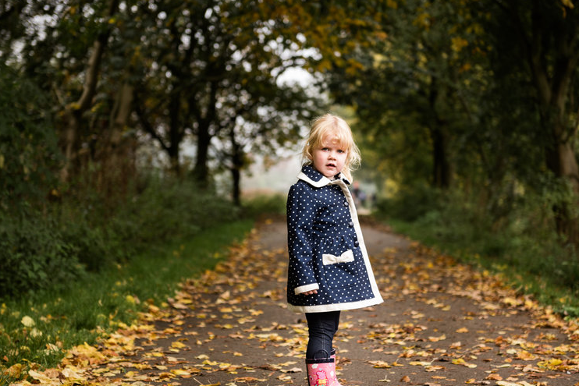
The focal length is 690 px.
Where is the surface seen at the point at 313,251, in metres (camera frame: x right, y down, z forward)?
(0.16, 0.39, 4.60)

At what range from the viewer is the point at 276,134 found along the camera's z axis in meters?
30.2

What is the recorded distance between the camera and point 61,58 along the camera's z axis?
47.1 ft

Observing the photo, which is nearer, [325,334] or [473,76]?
[325,334]

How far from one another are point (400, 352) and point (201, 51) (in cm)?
1678

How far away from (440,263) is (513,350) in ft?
21.2

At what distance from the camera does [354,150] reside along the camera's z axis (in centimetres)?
495

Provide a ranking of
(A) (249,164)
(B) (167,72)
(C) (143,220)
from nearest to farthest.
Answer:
(C) (143,220)
(B) (167,72)
(A) (249,164)

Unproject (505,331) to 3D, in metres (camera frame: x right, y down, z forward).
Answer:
(2.17, 1.39, 6.95)

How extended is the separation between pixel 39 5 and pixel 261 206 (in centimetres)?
2083

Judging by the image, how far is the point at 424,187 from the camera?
2590 centimetres

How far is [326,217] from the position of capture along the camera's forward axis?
15.2ft

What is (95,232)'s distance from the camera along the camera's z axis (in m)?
9.66

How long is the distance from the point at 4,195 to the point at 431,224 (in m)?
15.1

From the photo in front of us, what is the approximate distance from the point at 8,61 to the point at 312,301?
24.4 ft

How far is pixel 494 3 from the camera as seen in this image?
11977 millimetres

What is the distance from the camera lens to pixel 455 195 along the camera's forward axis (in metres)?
18.4

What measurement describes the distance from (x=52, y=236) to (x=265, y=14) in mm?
6974

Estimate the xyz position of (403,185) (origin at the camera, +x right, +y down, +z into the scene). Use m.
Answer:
(5.38, -0.33, 32.55)

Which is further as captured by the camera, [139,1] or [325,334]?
[139,1]

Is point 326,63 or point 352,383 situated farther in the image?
point 326,63

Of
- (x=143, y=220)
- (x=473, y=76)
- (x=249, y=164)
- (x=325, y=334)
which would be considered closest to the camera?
(x=325, y=334)

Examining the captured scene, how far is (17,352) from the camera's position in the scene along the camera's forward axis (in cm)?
547
